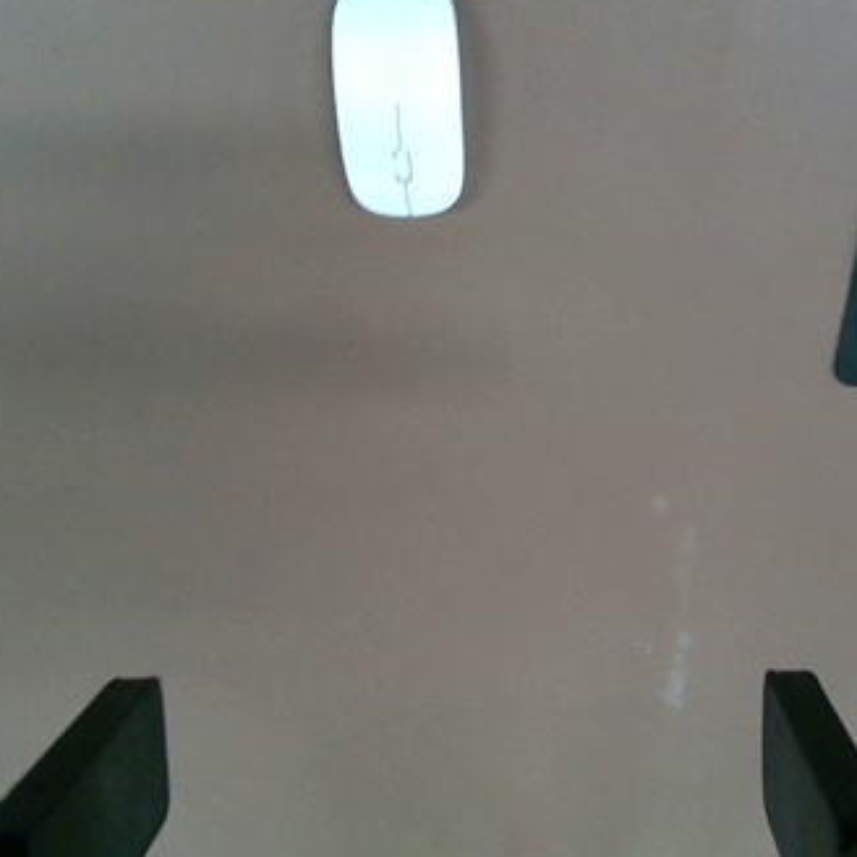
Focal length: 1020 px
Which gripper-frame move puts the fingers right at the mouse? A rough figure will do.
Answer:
Approximately 53 mm left, 169 mm up and 316 mm forward.
